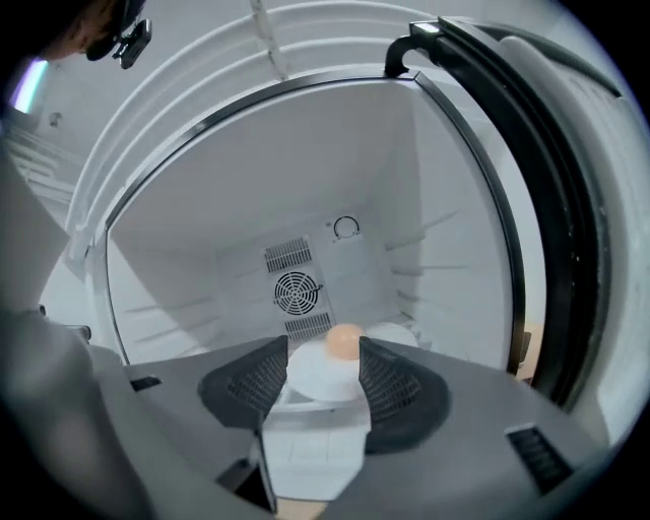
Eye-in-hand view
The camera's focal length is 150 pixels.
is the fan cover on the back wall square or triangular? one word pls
round

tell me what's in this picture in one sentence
a wide-angle view from a gripper with dark ribbed fingers around a white item and an orange-tan egg-like object, facing an open, mostly empty white fridge with a vent and fan on its back wall.

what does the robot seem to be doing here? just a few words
moving an egg-like object at a fridge

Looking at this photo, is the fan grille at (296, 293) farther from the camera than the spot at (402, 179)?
Yes.

